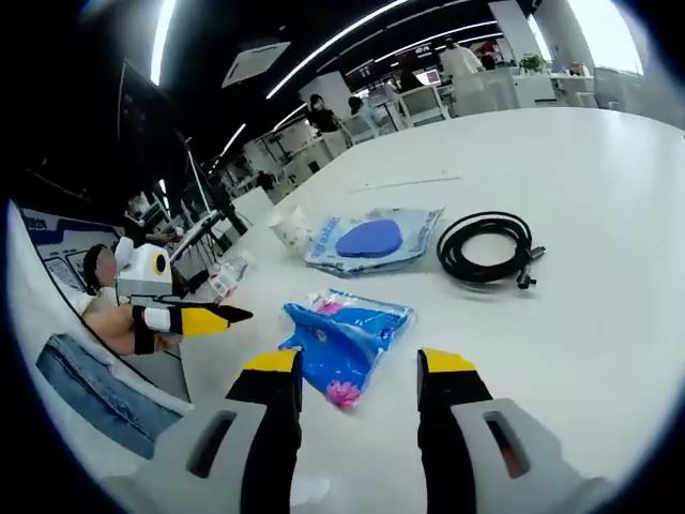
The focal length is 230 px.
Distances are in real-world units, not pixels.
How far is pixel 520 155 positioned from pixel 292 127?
5668mm

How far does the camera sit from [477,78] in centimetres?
100.6

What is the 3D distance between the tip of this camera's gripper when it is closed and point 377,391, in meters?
0.073

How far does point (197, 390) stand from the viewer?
242 millimetres

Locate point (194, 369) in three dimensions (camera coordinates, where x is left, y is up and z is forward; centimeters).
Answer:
(29.1, -21.8, 28.6)

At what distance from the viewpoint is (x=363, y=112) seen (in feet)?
8.659

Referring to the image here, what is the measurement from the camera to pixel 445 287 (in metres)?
0.215

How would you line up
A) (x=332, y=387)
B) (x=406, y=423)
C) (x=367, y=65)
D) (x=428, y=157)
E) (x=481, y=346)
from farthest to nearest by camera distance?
(x=367, y=65)
(x=428, y=157)
(x=332, y=387)
(x=481, y=346)
(x=406, y=423)

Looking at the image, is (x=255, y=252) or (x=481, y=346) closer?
(x=481, y=346)

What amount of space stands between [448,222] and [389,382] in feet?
0.721

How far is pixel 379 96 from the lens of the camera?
2.995 metres

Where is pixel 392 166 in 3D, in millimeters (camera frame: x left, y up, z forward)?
(-100, 225, 584)

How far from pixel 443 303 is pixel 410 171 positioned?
378 mm

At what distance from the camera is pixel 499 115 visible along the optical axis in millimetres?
600

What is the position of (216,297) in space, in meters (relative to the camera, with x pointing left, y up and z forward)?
(0.308, -0.107, 0.425)

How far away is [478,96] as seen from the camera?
1069mm

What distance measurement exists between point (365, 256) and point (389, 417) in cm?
20.9

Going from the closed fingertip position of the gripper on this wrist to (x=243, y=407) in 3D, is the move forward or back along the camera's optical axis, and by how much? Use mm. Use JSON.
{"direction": "back", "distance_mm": 77}

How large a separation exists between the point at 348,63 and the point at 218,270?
19.282ft

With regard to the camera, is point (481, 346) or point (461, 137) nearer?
point (481, 346)

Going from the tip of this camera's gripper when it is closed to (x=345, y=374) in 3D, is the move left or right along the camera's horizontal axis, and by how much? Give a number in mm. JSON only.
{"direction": "left", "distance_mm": 21}

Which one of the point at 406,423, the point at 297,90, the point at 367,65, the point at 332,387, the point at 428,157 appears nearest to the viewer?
the point at 406,423

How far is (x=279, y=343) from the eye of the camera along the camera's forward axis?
260 mm

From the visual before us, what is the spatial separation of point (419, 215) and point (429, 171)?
0.625ft

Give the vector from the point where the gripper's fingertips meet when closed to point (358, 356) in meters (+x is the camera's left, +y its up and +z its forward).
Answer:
(0.009, -0.038, 0.055)

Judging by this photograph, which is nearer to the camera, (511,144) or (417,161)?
(511,144)

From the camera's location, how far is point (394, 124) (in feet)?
10.557
